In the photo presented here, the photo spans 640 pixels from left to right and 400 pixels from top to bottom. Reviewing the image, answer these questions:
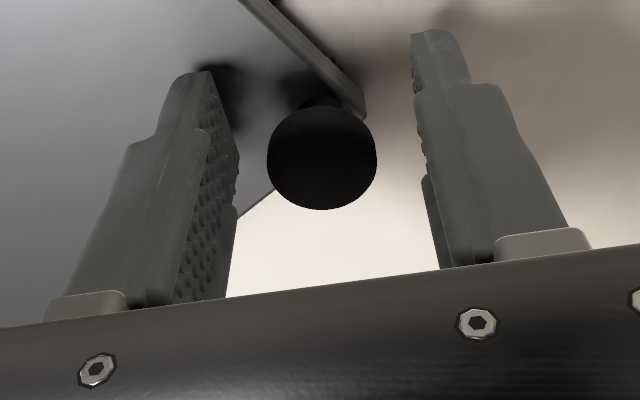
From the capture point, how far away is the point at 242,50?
5.87 inches

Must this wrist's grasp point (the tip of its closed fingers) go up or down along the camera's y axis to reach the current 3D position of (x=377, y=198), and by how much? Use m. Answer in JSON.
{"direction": "down", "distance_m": 0.026}

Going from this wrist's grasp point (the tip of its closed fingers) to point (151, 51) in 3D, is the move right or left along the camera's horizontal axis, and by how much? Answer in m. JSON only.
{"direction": "left", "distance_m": 0.043}

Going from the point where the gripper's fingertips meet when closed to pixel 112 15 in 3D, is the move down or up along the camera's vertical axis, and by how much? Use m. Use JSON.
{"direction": "up", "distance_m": 0.019}

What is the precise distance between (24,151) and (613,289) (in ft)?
0.53

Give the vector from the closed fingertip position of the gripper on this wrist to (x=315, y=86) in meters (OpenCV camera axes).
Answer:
(-0.001, -0.004, 0.005)

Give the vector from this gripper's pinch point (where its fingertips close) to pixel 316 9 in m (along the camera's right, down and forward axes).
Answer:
(-0.001, -0.025, 0.005)

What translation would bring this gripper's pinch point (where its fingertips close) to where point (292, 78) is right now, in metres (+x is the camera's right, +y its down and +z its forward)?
(-0.007, -0.006, 0.003)

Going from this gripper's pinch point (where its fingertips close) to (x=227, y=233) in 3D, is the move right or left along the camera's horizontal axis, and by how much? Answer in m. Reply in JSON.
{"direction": "left", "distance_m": 0.021}

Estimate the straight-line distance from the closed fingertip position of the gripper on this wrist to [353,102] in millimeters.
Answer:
13

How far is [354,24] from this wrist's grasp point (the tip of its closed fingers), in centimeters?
2.6

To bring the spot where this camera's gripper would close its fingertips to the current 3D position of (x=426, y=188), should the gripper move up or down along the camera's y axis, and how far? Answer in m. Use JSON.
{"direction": "down", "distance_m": 0.024}

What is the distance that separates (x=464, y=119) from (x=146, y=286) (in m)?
0.06

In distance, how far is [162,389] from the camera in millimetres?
63

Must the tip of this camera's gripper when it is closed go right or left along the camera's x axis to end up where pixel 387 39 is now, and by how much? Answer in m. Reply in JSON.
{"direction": "right", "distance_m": 0.020}

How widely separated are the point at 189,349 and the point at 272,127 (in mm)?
105

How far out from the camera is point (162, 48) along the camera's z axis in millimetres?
148

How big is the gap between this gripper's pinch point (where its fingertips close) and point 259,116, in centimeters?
2.0

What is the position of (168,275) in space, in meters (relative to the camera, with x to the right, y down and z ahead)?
(-0.025, 0.012, 0.093)

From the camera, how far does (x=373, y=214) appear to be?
20.5 centimetres
